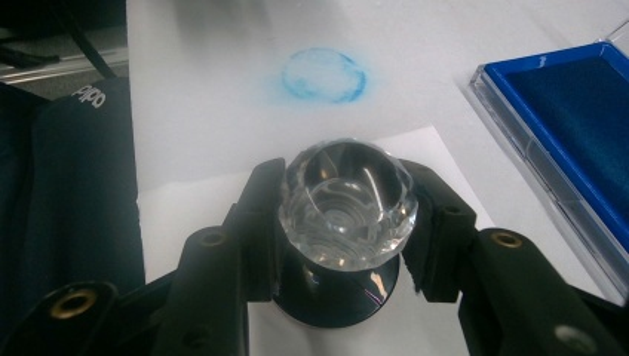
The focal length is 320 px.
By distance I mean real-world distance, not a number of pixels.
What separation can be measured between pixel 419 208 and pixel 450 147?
0.095m

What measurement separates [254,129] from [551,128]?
147 mm

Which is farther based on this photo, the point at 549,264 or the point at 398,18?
the point at 398,18

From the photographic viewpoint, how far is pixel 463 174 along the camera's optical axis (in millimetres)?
159

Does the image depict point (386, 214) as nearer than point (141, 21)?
Yes

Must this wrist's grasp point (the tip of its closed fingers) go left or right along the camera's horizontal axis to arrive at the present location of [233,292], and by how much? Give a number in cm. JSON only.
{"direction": "left", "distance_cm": 2.3}

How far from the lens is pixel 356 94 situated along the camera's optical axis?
18.2cm

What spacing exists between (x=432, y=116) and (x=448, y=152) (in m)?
0.024

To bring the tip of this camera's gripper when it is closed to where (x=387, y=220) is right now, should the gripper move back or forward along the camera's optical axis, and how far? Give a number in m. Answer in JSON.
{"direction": "back", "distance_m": 0.031}

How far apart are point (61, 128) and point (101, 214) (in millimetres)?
79

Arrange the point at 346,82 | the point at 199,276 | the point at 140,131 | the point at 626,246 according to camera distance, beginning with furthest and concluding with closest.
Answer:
the point at 346,82 → the point at 140,131 → the point at 626,246 → the point at 199,276

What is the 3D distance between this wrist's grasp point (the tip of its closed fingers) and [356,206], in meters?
0.028

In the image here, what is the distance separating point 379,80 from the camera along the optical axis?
7.39 inches

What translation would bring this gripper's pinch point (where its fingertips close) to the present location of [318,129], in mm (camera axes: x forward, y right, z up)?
(55, -7, 31)

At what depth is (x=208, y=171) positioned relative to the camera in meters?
0.152

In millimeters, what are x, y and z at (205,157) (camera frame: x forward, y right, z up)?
(156, -52, 10)

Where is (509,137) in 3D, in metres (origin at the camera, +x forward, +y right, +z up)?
(0.170, 0.104, 0.021)

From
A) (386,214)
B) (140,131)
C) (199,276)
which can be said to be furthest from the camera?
(140,131)

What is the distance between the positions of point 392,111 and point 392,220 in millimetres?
108

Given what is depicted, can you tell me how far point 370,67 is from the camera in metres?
0.193

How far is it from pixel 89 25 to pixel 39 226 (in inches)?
51.12

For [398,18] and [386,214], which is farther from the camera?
[398,18]

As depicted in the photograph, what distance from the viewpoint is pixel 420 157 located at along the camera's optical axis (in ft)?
0.532

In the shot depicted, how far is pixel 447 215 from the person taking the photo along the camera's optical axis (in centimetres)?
7.4

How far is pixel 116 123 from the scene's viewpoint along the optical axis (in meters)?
0.213

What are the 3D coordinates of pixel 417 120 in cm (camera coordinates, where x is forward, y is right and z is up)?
(17.4, 5.6, 3.1)

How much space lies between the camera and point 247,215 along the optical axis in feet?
0.250
